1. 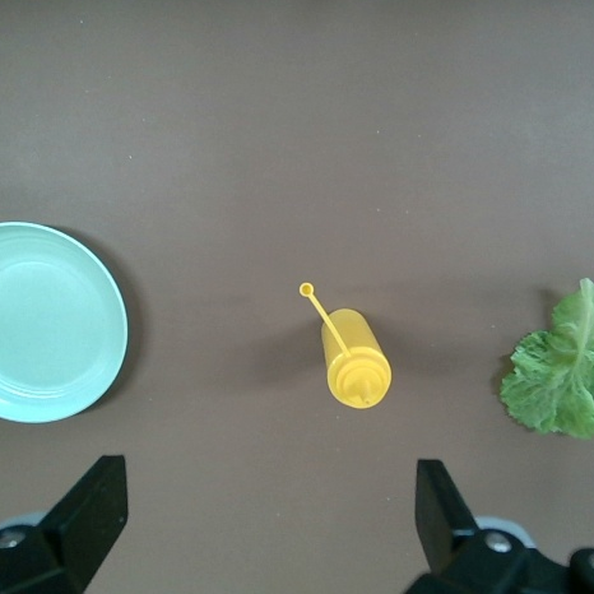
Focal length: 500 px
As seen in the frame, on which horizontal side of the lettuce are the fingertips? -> left
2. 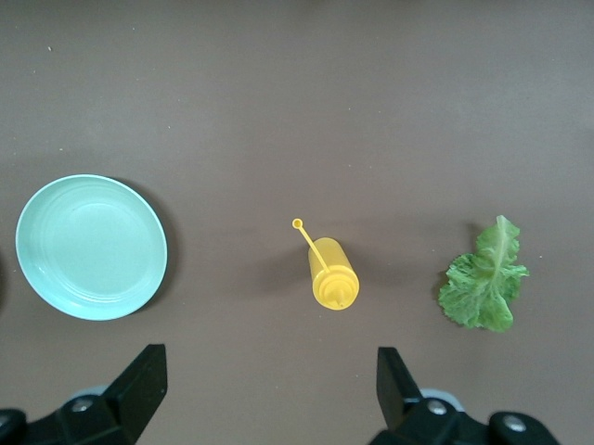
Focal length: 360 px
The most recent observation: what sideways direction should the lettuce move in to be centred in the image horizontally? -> left
